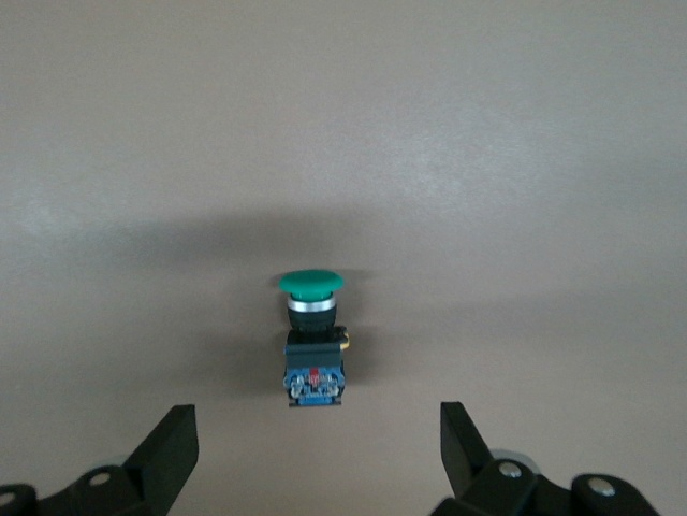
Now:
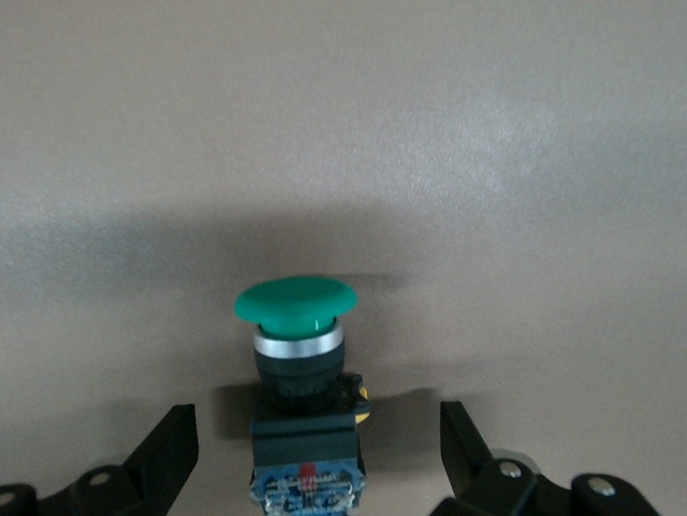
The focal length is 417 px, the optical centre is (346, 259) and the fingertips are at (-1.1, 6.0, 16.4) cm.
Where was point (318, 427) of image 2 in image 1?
[320, 349]
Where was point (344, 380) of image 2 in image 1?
[335, 327]
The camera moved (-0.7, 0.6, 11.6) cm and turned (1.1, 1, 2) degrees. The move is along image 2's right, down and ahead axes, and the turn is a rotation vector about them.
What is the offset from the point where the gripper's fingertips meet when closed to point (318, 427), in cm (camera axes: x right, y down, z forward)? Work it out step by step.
Match in image 1: (320, 349)
Lens distortion: small
Corrected for the turn = (320, 349) rotated by (-1.1, -1, -2) degrees = (316, 359)
Parallax in y = 359 - 427 = -68 px
Pixels from centre = 359 - 259 = 100 px
Depth = (focal length * move down - pixels from centre * move ahead) / parallax = (417 * 0.6 - 100 * 11.6) / (-68) = (250.2 - 1160) / (-68) = -909.8 / (-68) = 13.4 cm
Right of the camera = (x - centre x) * depth / focal length = (318 - 346) * 13.4 / 417 = -0.9 cm
Down from the camera = (y - centre y) * depth / focal length = (427 - 259) * 13.4 / 417 = 5.4 cm
From the fingertips = (right, down, depth) - fingertips = (-0.9, 5.4, 13.4) - (-1.1, 6.0, 16.4) = (0.2, -0.6, -3.0) cm
Between the fingers? maybe
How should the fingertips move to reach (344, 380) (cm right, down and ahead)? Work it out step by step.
Match in image 1: (335, 327)
Lens distortion: small
Corrected for the turn = (335, 327) rotated by (-1.1, -1, -2) degrees = (330, 336)
Parallax in y = 336 - 380 = -44 px
Pixels from centre = 336 - 259 = 77 px
Depth = (focal length * move down - pixels from centre * move ahead) / parallax = (417 * 0.6 - 77 * 11.6) / (-44) = (250.2 - 893.2) / (-44) = -643 / (-44) = 14.6 cm
Right of the camera = (x - centre x) * depth / focal length = (344 - 346) * 14.6 / 417 = -0.1 cm
Down from the camera = (y - centre y) * depth / focal length = (380 - 259) * 14.6 / 417 = 4.2 cm
From the fingertips = (right, down, depth) - fingertips = (-0.1, 4.2, 14.6) - (-1.1, 6.0, 16.4) = (1.0, -1.8, -1.8) cm
Between the fingers? no
